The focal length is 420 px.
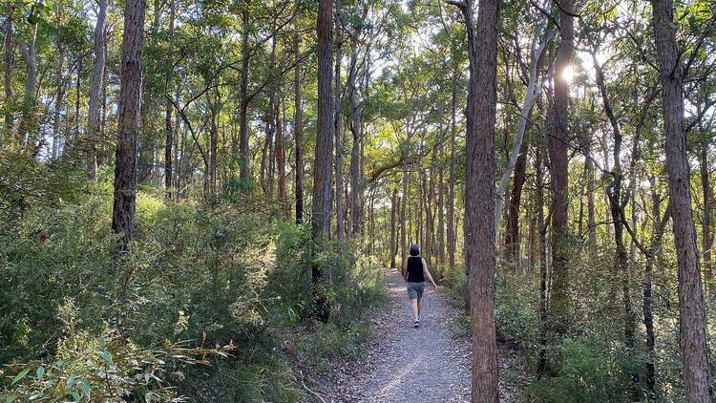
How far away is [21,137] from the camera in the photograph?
3.30m

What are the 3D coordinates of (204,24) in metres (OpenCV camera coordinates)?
(-4.64, -5.36, 12.61)

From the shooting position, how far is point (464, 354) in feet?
28.3

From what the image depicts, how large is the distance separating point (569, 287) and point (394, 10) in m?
13.0

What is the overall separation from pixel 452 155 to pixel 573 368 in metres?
13.0

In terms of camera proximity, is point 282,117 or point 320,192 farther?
point 282,117

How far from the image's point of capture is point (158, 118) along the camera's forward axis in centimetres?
1547

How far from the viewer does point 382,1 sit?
1548 centimetres

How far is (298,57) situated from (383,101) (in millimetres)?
7231

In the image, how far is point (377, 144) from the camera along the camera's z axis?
30.3m

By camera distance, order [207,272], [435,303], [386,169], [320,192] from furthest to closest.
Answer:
[386,169] → [435,303] → [320,192] → [207,272]

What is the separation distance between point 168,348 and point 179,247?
2547 millimetres

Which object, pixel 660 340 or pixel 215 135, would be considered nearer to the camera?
pixel 660 340

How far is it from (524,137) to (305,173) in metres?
17.9

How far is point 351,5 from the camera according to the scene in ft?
43.3

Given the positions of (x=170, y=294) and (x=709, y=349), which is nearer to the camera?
(x=170, y=294)

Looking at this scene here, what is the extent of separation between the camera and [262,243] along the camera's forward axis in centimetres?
514

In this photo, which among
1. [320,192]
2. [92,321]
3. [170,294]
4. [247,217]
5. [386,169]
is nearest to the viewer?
[92,321]

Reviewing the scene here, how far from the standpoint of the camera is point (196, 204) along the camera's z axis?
5641mm

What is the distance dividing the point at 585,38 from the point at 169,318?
21.4 ft

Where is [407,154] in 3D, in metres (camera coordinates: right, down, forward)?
(2.81, -2.70, 23.80)

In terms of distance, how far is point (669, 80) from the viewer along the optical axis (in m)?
3.82

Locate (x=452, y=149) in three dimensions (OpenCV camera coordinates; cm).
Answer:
(395, -216, 1733)
